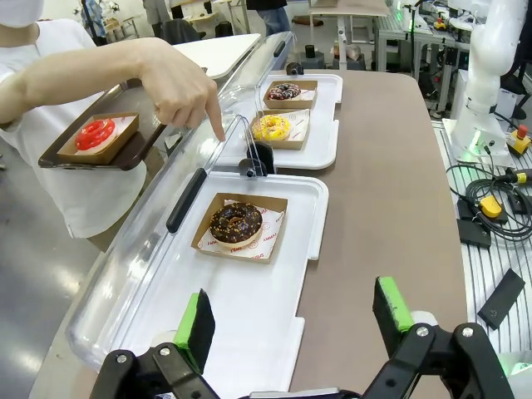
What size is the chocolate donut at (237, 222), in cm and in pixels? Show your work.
Actual span ≈ 9.0 cm
Edges: (218, 241), (253, 206)
Span in the image = √((253 - 218)² + (241 - 206)²) = 49 px
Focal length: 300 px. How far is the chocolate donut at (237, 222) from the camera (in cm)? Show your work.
Distance = focal length × actual span / span in the image = 300 × 9.0 / 49 = 55.1 cm
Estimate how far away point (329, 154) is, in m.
0.619
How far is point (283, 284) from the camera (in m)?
0.455
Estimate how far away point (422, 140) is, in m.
0.656
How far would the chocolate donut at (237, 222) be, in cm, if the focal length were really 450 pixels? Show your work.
Distance = focal length × actual span / span in the image = 450 × 9.0 / 49 = 82.7 cm
